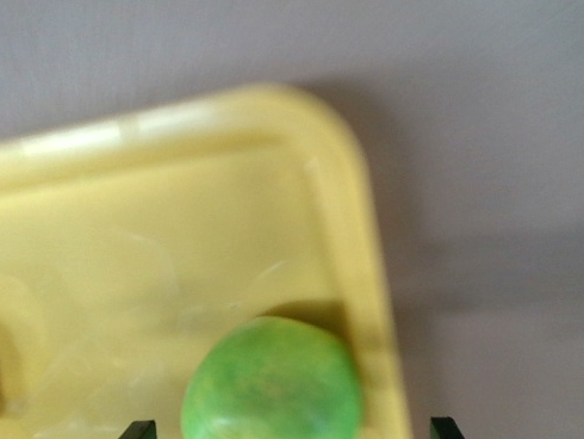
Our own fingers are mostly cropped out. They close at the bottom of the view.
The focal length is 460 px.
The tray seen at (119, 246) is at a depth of 9.0 inches.
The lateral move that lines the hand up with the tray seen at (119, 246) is 3.6 inches to the left.
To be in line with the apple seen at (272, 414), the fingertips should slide 0.4 inches to the left.
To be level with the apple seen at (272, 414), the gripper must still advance 0.5 inches.
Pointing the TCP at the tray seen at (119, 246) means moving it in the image up.
